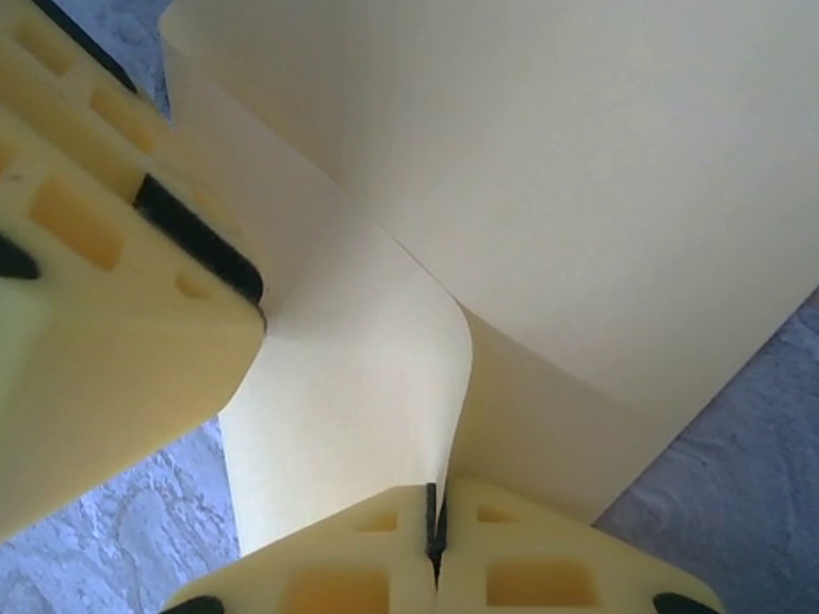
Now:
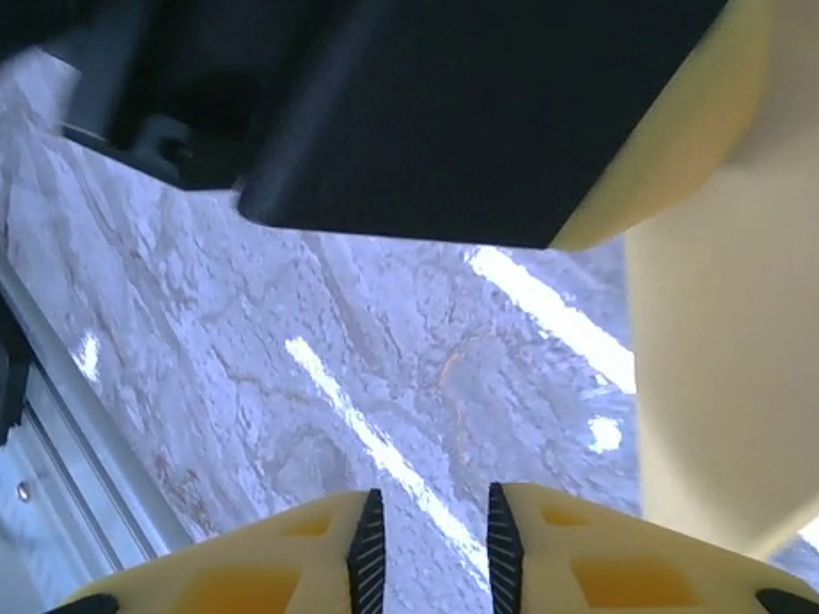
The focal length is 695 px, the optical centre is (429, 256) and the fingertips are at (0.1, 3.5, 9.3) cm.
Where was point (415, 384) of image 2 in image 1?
[97, 534]
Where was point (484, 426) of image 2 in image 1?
[157, 584]
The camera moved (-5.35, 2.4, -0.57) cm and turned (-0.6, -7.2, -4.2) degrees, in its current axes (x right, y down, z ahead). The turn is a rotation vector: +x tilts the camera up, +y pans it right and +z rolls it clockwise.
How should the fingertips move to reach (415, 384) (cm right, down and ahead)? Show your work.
Match in image 1: (97, 534)
Lens distortion: small
Corrected for the turn = (97, 534) rotated by (0.6, 7.2, 4.2) degrees = (182, 491)
Parallax in x = 182 - 415 = -233 px
Pixels from centre = 182 - 429 = -247 px
Depth = (focal length * move right - pixels from centre * move ahead) / parallax = (695 * (-5.35) - (-247) * (-0.57)) / (-233) = (-3718.25 - 140.79) / (-233) = -3859.04 / (-233) = 16.6 cm
Right of the camera = (x - centre x) * depth / focal length = (415 - 429) * 16.6 / 695 = -0.3 cm
Down from the camera = (y - centre y) * depth / focal length = (384 - 256) * 16.6 / 695 = 3.1 cm
From the fingertips = (right, down, depth) - fingertips = (-0.3, 3.1, 16.6) - (0.1, 3.5, 9.3) = (-0.4, -0.4, 7.3) cm
Would closing now pinch that exact spot? no
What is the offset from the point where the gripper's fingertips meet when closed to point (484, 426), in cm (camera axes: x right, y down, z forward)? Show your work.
Match in image 1: (157, 584)
Lens distortion: small
Corrected for the turn = (157, 584) rotated by (0.6, 7.2, 4.2) degrees = (233, 545)
Parallax in x = 233 - 484 = -251 px
Pixels from centre = 233 - 429 = -196 px
Depth = (focal length * move right - pixels from centre * move ahead) / parallax = (695 * (-5.35) - (-196) * (-0.57)) / (-251) = (-3718.25 - 111.72) / (-251) = -3829.97 / (-251) = 15.3 cm
Right of the camera = (x - centre x) * depth / focal length = (484 - 429) * 15.3 / 695 = 1.2 cm
Down from the camera = (y - centre y) * depth / focal length = (426 - 256) * 15.3 / 695 = 3.7 cm
From the fingertips = (right, down, depth) - fingertips = (1.2, 3.7, 15.3) - (0.1, 3.5, 9.3) = (1.1, 0.2, 6.0) cm
Would closing now pinch that exact spot? no
